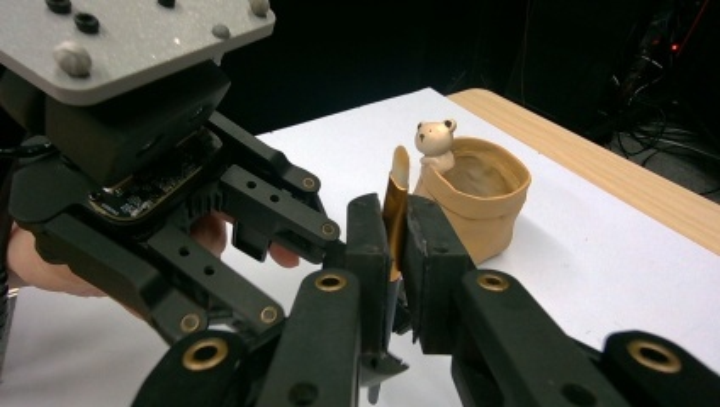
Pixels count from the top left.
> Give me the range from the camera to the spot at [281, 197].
Approximately 13.7 cm
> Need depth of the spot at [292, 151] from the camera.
Approximately 42.5 cm
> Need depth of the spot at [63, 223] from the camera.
Approximately 8.8 cm
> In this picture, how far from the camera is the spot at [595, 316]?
Approximately 25.5 cm
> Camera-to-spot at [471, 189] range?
Approximately 30.1 cm
